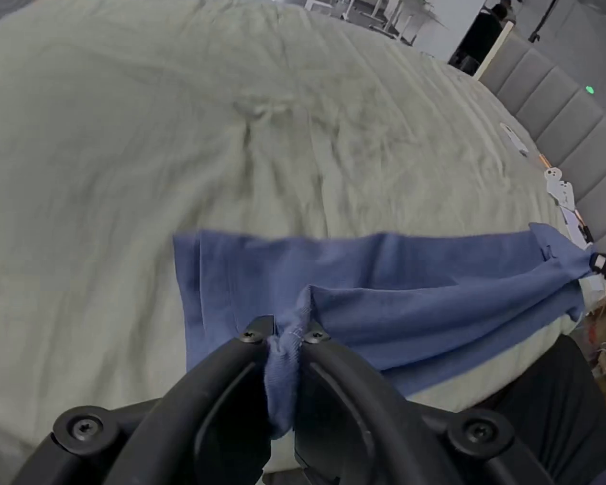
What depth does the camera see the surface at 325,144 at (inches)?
12.4 inches.
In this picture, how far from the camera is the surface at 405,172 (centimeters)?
34.7 centimeters.
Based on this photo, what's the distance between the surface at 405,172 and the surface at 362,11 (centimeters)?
515.5 centimeters.
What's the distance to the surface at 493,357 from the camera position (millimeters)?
231 millimeters.
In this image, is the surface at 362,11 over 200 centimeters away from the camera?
Yes.
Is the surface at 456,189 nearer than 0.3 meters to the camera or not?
No.
